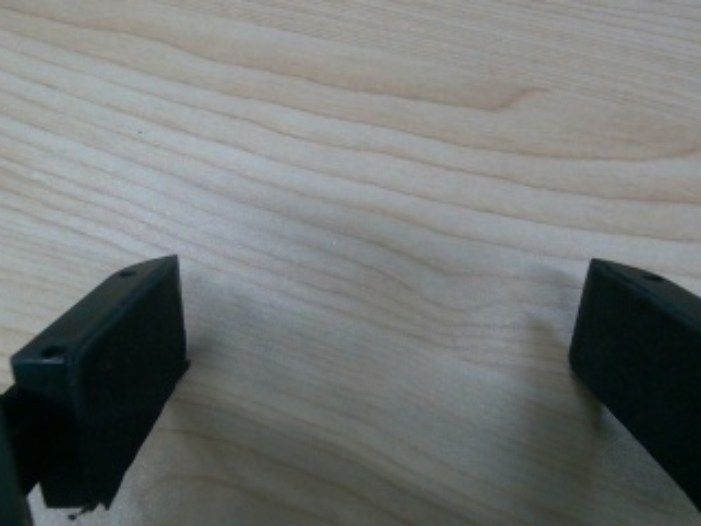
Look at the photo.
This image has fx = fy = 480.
(1) From the camera, how far is point (596, 31) in centimetres?
Solution: 15.1
(2) What's the range from the camera to point (358, 259) in centimetres?
Solution: 11.2
(3) what depth is point (154, 448) at
Use centimetres.
Solution: 9.2
(4) Estimate the camera's range to point (557, 51). Use centimetres.
Solution: 14.7
(5) Please determine whether point (101, 340) is closer to the camera than point (441, 301).
Solution: yes
(6) How far is it from point (596, 31) over to point (358, 259) in centimetres?
Solution: 11.1
(7) Tell me how far into the scene point (511, 487) sits, measured from the camera. Use centimetres.
Solution: 9.1
